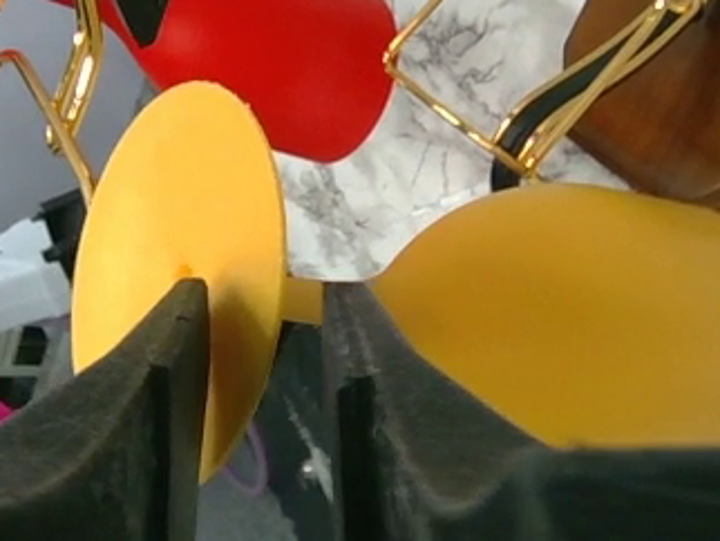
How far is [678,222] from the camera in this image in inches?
9.62

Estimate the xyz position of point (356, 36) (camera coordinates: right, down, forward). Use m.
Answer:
(-0.001, -0.095, 0.351)

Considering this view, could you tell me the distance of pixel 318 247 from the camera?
61.3 centimetres

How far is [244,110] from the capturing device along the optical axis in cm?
14.6

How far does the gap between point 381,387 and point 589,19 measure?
1.160 ft

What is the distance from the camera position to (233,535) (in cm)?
67.8

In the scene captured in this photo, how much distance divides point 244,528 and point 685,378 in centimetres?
50.8

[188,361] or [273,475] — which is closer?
[188,361]

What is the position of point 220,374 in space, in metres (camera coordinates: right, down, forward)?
(-0.022, 0.016, 0.142)

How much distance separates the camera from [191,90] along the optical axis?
0.16m

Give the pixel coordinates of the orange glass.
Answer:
[595,314]

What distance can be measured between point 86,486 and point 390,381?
39 mm

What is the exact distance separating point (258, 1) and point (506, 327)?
0.650 feet

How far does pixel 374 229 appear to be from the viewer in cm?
56.1

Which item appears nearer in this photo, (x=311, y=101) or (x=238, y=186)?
(x=238, y=186)

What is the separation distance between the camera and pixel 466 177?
494mm

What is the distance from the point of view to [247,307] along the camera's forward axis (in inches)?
5.49

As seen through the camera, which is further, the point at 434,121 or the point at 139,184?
the point at 434,121
